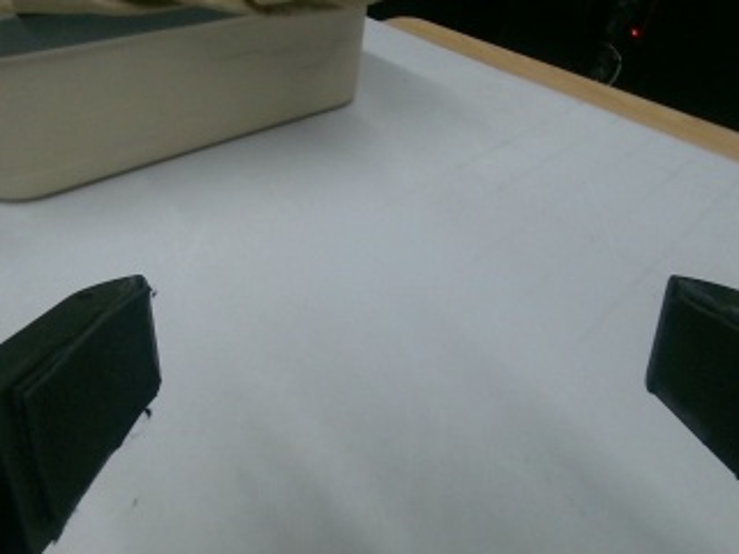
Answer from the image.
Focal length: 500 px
<question>how far behind the surface at <204, 488>, depth-wise, is the surface at <730, 42>?</question>
<answer>120.2 cm</answer>
<question>how far behind the surface at <333, 469>, depth-wise, is the surface at <511, 363>?</question>
<answer>3.6 cm</answer>
<question>how far behind the surface at <33, 114>, depth-wise, is the surface at <375, 81>?</question>
<answer>16.1 cm</answer>
<question>Work out how far the surface at <282, 430> is from the camera's viewpoint.</question>
<answer>17.2 cm</answer>
<question>distance from the surface at <511, 363> to the surface at <204, 488>?</question>
<answer>12.1 cm</answer>
<question>Based on this photo, what's the distance between the surface at <730, 42> and the surface at <333, 469>?</question>
<answer>169.6 cm</answer>
